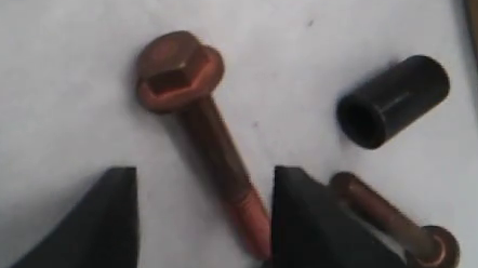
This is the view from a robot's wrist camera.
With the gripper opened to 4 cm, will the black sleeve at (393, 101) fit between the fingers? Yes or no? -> yes
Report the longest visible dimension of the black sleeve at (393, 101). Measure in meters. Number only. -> 0.036
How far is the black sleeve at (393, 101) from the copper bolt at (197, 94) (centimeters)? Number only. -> 6.6
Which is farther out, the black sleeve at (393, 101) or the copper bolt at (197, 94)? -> black sleeve
